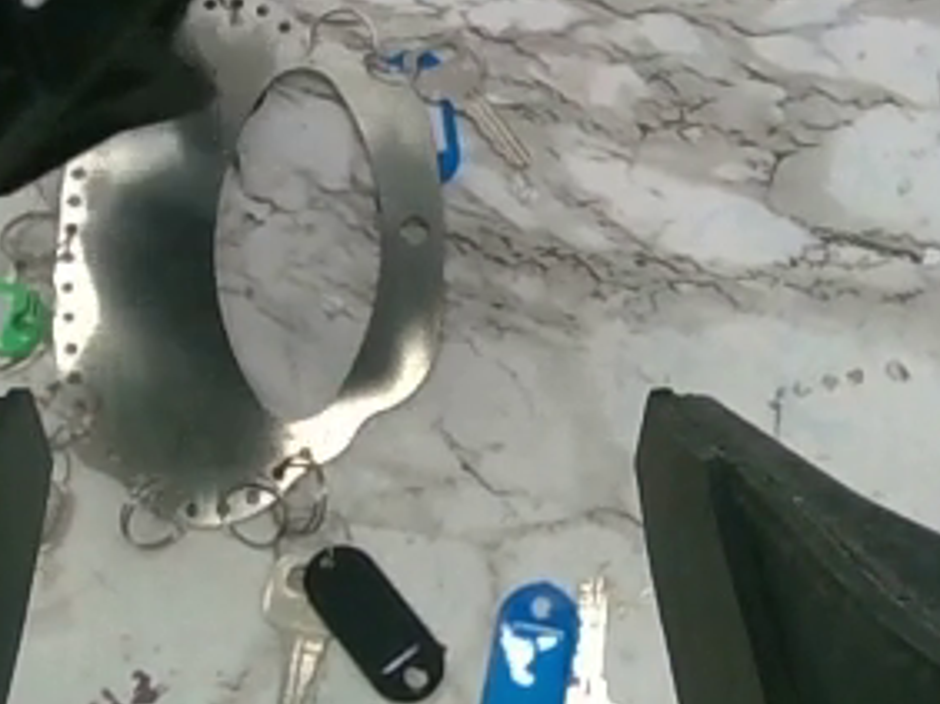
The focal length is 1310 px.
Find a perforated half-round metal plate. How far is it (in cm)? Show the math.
Position in the image: (181, 425)
Endpoints: (93, 465), (396, 84)
Span in the image = √((396 − 93)² + (465 − 84)²) = 487 px
Real span ≈ 15.2 cm
Distance from the camera = focal length × real span ÷ span in the image = 1310 × 15.2 ÷ 487 = 40.9 cm
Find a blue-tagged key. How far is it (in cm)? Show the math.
Position in the image: (535, 625)
Endpoints: (487, 668), (569, 683)
Span in the image = √((569 − 487)² + (683 − 668)²) = 83 px
Real span ≈ 2.2 cm
Distance from the camera = focal length × real span ÷ span in the image = 1310 × 2.2 ÷ 83 = 34.7 cm
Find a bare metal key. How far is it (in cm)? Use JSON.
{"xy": [291, 615], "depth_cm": 36.4}
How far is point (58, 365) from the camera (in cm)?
39.8
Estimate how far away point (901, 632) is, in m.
0.08
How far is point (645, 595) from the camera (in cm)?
35.8
